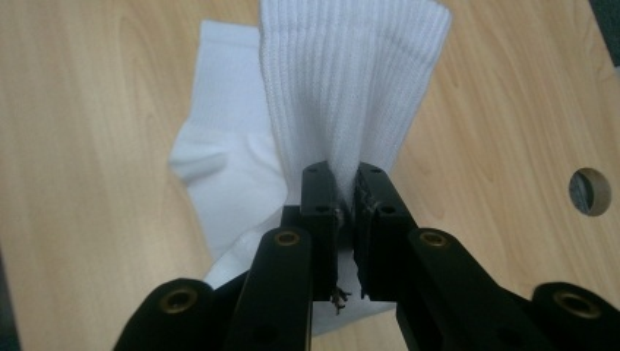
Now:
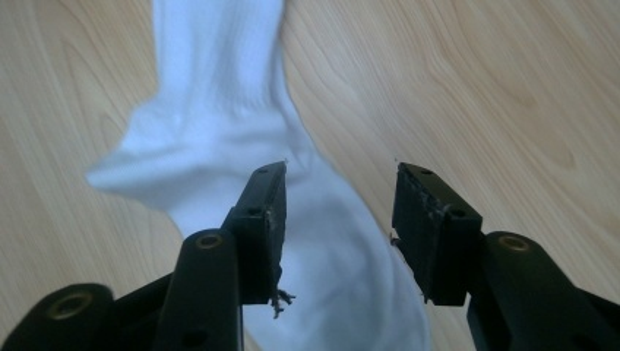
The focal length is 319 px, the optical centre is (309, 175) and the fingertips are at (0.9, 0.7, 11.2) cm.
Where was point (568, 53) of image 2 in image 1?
[461, 146]
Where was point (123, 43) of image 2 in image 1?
[173, 70]
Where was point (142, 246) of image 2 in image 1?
[157, 208]
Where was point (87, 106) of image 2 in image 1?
[140, 105]
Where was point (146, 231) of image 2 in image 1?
[162, 199]
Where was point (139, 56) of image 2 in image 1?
[182, 81]
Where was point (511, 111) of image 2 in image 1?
[413, 175]
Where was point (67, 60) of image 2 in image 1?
[133, 72]
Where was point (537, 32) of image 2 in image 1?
[445, 128]
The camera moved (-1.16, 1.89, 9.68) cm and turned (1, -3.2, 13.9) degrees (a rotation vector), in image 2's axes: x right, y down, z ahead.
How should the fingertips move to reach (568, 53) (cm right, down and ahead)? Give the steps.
Match in image 1: (461, 146)
Lens distortion: small
Corrected for the turn = (461, 146) rotated by (-1, 3.2, -13.9) degrees = (472, 112)
Shift in x = 472 − 568 = -96 px
Pixels from centre = 472 − 309 = 163 px
Depth = (focal length × move right − pixels from centre × move ahead) ÷ shift = (319 × (-1.16) − 163 × 9.68) ÷ (-96) = (-370.04 − 1577.84) ÷ (-96) = -1947.88 ÷ (-96) = 20.3 cm
Right of the camera = (x − centre x) × depth ÷ focal length = (568 − 309) × 20.3 ÷ 319 = 16.5 cm
Down from the camera = (y − centre y) × depth ÷ focal length = (53 − 175) × 20.3 ÷ 319 = -7.8 cm
Offset = (right, down, depth) − fingertips = (16.5, -7.8, 20.3) − (0.9, 0.7, 11.2) = (15.6, -8.5, 9.1) cm
Would the fingertips close on that exact spot? no
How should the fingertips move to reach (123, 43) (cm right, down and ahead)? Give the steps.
Match in image 1: (173, 70)
Lens distortion: small
Corrected for the turn = (173, 70) rotated by (-1, 3.2, -13.9) degrees = (174, 111)
Shift in y = 111 − 43 = 68 px
Pixels from centre = 111 − 175 = -64 px
Depth = (focal length × move down − pixels from centre × move ahead) ÷ shift = (319 × 1.89 − (-64) × 9.68) ÷ 68 = (602.91 − (-619.52)) ÷ 68 = 1222.43 ÷ 68 = 18.0 cm
Right of the camera = (x − centre x) × depth ÷ focal length = (123 − 309) × 18.0 ÷ 319 = -10.5 cm
Down from the camera = (y − centre y) × depth ÷ focal length = (43 − 175) × 18.0 ÷ 319 = -7.4 cm
Offset = (right, down, depth) − fingertips = (-10.5, -7.4, 18.0) − (0.9, 0.7, 11.2) = (-11.4, -8.1, 6.8) cm
Would the fingertips close on that exact spot? no
